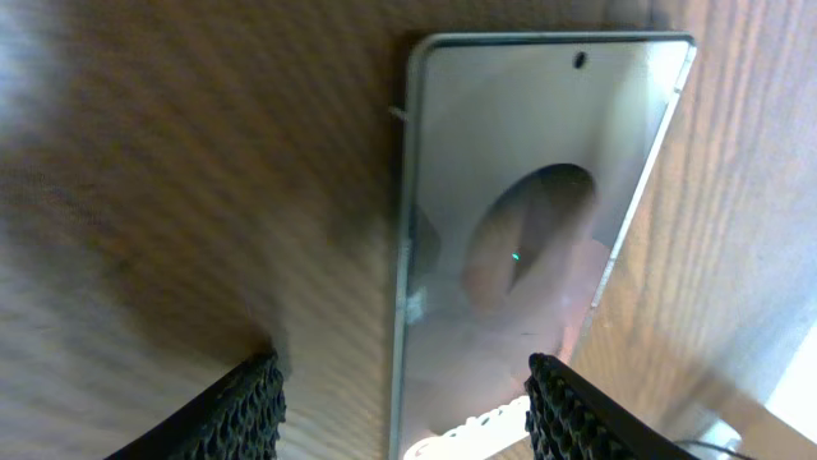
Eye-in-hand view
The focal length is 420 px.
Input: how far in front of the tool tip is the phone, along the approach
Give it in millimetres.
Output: 18 millimetres
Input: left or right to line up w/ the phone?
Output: right
